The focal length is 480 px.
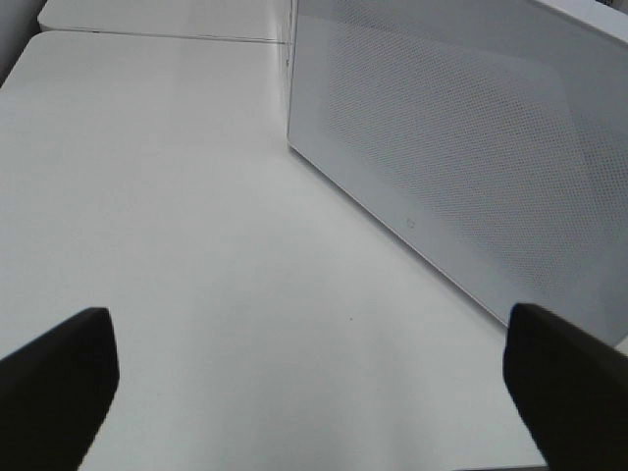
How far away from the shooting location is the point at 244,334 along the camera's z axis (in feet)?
1.278

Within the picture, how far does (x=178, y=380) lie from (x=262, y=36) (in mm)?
515

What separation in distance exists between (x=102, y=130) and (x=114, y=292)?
222mm

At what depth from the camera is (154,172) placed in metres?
0.507

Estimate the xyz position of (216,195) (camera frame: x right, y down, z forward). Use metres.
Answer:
(-0.097, -0.019, 0.491)

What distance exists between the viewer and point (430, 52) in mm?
341

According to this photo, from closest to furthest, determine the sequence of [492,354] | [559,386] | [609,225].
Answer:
1. [559,386]
2. [609,225]
3. [492,354]

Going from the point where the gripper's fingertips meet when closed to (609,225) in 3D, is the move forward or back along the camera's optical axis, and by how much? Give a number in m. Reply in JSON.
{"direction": "forward", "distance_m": 0.171}

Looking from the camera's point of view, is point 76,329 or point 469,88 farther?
point 469,88

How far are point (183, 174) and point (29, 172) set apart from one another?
15.3 centimetres

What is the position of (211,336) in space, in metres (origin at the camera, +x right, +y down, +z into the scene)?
(-0.080, 0.097, 0.386)

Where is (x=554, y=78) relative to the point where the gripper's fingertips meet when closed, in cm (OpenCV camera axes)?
(14.0, -11.0, 16.0)

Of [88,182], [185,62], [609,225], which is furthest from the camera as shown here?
[185,62]

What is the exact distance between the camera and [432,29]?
332mm

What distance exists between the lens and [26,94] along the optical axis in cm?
58.1

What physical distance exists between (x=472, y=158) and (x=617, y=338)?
0.152 metres

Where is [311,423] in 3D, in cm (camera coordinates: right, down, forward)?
(0.0, 14.9, 34.6)

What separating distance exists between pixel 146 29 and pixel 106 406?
684 mm

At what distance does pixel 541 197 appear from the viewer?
32.2cm

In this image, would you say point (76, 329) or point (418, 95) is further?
point (418, 95)

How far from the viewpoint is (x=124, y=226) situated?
0.457m

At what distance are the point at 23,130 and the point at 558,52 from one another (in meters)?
0.526

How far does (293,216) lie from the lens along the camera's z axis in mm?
478

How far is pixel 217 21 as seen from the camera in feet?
2.391

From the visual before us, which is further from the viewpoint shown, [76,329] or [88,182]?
[88,182]

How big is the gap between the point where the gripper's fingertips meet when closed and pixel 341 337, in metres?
0.282

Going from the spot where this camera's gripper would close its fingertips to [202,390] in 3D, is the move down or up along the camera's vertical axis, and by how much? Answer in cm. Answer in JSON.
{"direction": "down", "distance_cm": 9.7}
